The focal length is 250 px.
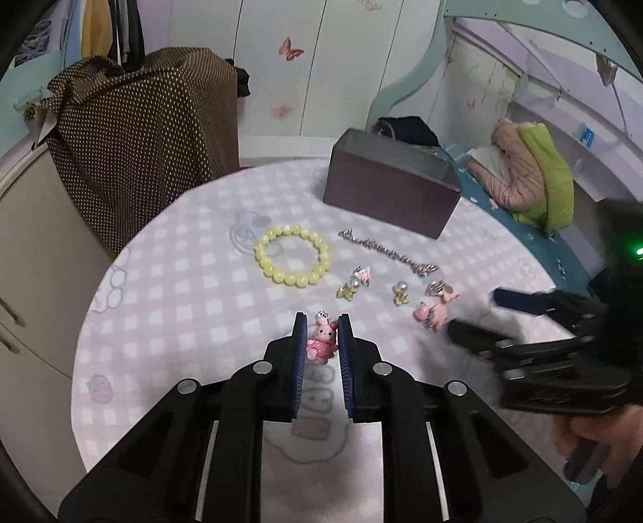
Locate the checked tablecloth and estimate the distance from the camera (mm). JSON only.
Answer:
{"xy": [193, 306], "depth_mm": 164}

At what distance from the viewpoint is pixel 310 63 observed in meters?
0.952

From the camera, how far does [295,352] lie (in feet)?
0.298

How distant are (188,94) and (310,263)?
1.596 ft

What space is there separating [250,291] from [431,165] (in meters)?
0.270

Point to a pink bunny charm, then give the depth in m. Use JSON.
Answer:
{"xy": [322, 344], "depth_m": 0.122}

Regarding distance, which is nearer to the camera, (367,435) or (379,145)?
(367,435)

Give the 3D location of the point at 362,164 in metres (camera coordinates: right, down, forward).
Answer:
(0.040, -0.093, 0.230)

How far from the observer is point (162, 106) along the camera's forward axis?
37.5 centimetres

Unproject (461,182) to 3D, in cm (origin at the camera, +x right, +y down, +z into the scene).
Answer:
(74.2, -40.4, 111.7)

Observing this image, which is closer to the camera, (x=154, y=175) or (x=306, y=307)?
(x=306, y=307)

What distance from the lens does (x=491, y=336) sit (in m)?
0.117

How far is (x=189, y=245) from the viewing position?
0.203 meters

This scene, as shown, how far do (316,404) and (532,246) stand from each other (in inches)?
49.45

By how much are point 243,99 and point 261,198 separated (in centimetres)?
110.9

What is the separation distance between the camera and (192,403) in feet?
0.190

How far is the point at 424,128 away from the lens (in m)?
1.118

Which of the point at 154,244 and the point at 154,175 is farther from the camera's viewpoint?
the point at 154,175

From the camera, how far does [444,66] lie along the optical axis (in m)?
1.009
